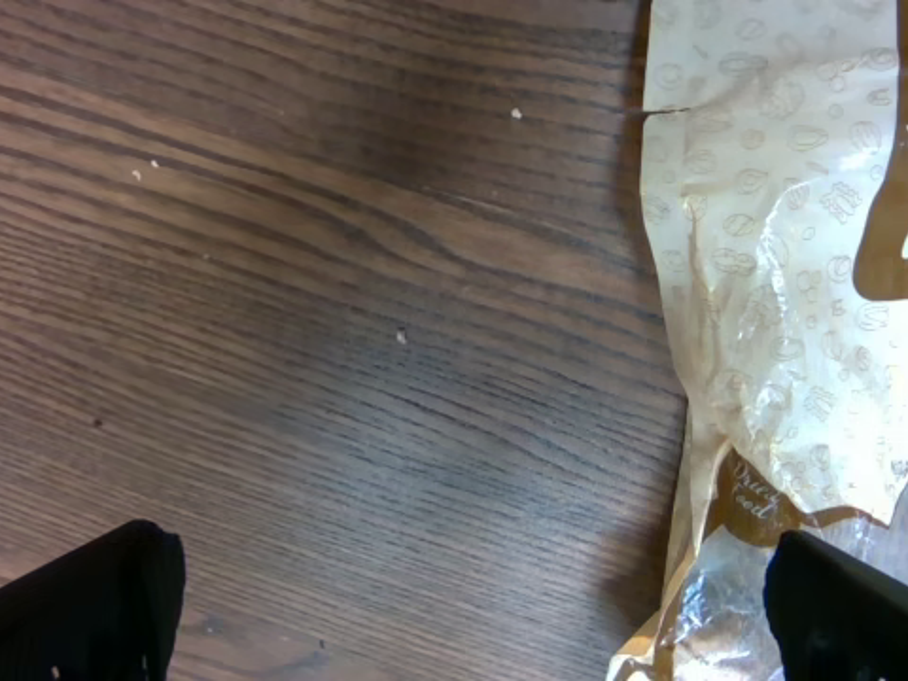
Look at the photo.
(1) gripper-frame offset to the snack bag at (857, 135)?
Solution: 2.8 inches to the right, 2.3 inches up, 1.8 inches forward.
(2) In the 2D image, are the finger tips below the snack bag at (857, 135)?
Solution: Yes.
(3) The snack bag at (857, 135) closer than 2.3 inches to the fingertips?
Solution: No.
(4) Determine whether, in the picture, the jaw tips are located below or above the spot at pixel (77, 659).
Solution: Above.
